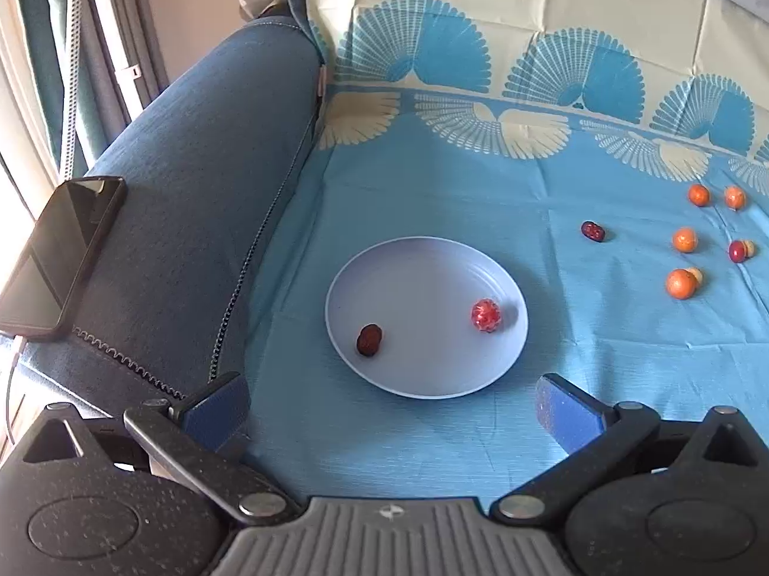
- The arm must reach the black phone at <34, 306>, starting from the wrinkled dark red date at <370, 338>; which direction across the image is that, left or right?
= left
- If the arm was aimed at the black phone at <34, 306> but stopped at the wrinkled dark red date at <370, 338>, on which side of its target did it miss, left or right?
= right
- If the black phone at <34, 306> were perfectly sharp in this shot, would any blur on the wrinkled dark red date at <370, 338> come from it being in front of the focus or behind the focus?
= behind the focus
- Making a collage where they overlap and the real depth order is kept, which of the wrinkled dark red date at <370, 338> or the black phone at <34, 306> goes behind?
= the wrinkled dark red date
